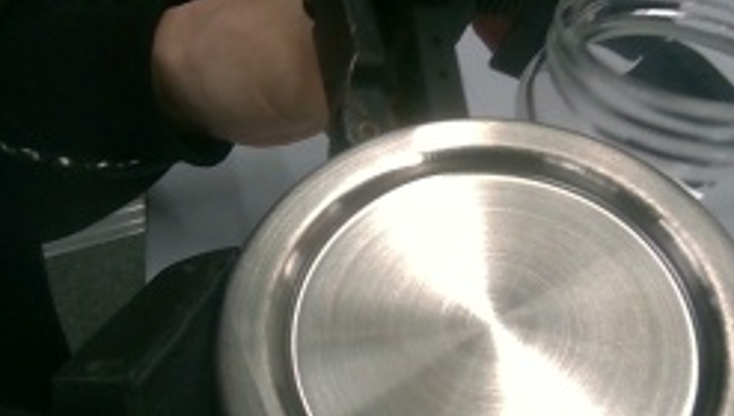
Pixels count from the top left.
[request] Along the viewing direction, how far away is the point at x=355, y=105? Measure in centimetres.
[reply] 14.6
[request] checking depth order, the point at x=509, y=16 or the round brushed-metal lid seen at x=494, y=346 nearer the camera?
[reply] round brushed-metal lid seen at x=494, y=346
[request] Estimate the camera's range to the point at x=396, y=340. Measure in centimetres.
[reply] 7.4
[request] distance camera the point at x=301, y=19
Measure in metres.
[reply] 0.204
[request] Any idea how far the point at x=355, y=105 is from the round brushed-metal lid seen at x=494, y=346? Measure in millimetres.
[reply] 85
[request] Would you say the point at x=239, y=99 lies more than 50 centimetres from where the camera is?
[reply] no
